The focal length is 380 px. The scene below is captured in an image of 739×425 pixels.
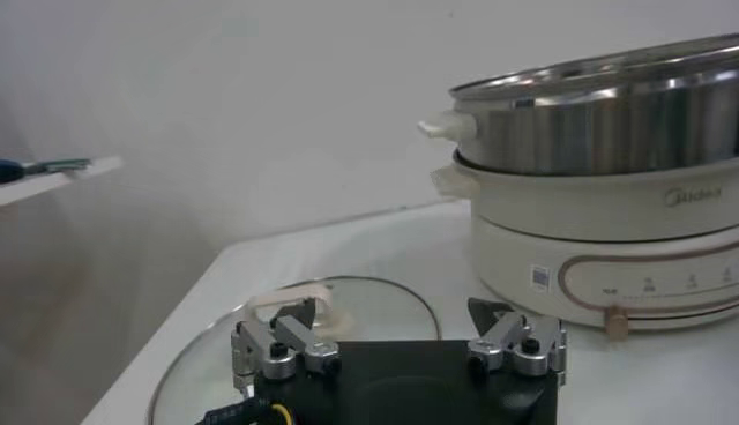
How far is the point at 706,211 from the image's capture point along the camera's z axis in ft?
0.914

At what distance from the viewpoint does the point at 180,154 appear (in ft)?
2.294

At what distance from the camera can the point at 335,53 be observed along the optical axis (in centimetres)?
64.4

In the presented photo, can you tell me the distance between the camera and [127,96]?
0.664m

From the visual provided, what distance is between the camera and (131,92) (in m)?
0.662

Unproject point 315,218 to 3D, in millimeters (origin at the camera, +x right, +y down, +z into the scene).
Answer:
(-113, 5, 747)

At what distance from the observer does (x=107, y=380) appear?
873 millimetres

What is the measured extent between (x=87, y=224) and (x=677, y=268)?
921 mm

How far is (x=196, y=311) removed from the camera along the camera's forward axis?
513 mm

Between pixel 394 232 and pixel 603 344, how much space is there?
368 mm

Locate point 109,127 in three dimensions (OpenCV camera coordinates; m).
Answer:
(-0.479, -0.160, 0.681)

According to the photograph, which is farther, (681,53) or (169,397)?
(681,53)

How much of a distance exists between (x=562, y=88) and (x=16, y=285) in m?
1.046

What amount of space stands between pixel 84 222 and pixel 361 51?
0.630 m

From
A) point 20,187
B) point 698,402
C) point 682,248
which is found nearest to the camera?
point 698,402

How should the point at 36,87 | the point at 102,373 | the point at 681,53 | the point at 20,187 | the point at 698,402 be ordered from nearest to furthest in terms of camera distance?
the point at 698,402, the point at 681,53, the point at 20,187, the point at 36,87, the point at 102,373

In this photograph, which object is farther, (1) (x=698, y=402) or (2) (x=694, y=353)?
(2) (x=694, y=353)

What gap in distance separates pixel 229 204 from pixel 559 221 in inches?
23.75

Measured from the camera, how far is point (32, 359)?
84.7 cm

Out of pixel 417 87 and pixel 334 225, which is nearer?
pixel 417 87

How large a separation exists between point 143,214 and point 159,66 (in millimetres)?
281

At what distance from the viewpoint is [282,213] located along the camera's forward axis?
0.741 metres

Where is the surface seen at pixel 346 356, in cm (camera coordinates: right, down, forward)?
(-1.1, 6.1, 16.6)
